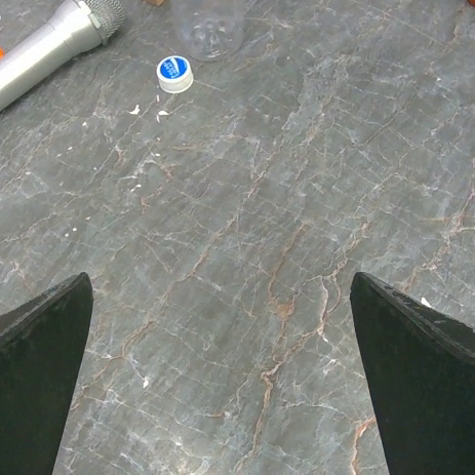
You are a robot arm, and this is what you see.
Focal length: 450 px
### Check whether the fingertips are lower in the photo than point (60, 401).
no

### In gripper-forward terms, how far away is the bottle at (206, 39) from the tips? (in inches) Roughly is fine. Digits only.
11

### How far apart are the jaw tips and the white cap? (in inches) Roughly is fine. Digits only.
11

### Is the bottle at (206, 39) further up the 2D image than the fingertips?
yes

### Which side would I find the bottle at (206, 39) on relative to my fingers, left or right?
left

